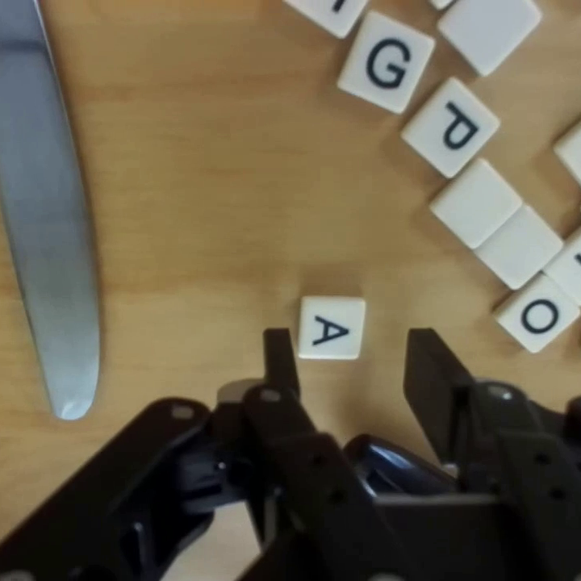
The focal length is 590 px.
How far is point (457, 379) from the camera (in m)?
0.136
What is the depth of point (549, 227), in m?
0.165
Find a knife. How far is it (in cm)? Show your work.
Pixel: (42, 211)
Edges: (2, 213), (86, 194)
Size in the image = √((86 - 2)² + (213 - 194)²) = 86 px
Actual size ≈ 2.3 cm
Distance from the camera = focal length · actual size / size in the image = 590 · 2.3 / 86 = 15.8 cm
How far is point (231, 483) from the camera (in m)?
0.120
